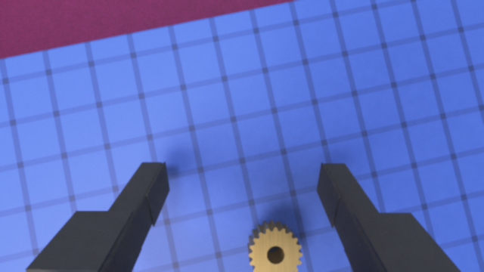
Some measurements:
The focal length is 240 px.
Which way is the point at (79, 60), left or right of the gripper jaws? Pretty sure it's left.
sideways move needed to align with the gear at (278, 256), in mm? About 22 mm right, I think.
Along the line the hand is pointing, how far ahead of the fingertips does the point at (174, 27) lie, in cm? Around 6 cm forward.
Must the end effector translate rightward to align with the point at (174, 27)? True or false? false
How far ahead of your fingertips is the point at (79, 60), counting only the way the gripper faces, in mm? I'd say 46 mm.
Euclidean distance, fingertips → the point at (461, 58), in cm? Around 17 cm to the point at (461, 58).
